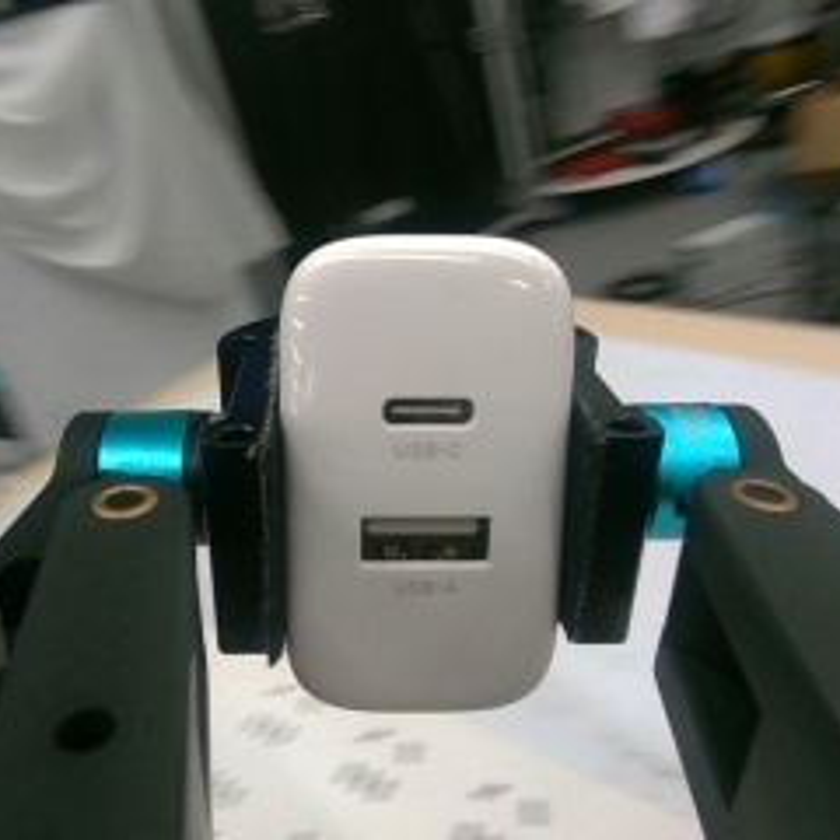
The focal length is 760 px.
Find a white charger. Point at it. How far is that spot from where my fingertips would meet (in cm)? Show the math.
Where the fingertips would meet: pixel (398, 463), depth ≈ 11.2 cm
White charger: pixel (425, 327), depth ≈ 9.0 cm
Forward = object depth - fingertip depth = 9.0 - 11.2 = -2.2 cm
Right of the fingertips ≈ 0.1 cm
Down from the fingertips ≈ -1.7 cm
Total distance = sqrt(forward^2 + right^2 + down^2) = sqrt((-2.2)^2 + 0.1^2 + (-1.7)^2) = 2.8 cm
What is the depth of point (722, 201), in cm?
249.4
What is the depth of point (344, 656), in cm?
9.7
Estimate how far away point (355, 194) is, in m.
2.454
